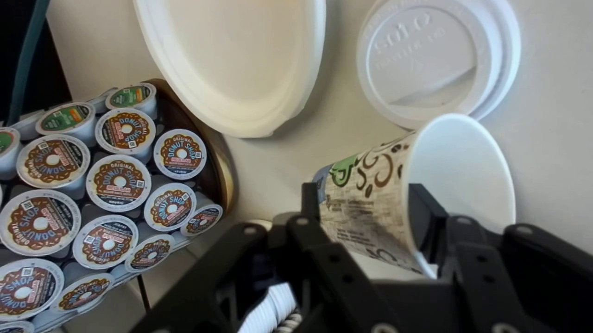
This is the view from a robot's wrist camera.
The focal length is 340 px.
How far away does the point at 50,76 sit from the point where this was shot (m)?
It's about 0.607 meters away.

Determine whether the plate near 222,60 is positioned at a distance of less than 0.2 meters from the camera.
no

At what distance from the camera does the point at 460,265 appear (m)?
I'd estimate 0.094 meters.

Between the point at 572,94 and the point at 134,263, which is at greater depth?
Probably the point at 134,263.

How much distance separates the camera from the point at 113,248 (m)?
Around 0.299 meters.

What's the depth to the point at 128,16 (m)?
Estimated at 0.393 meters.

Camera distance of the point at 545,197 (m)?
Approximately 0.192 meters.

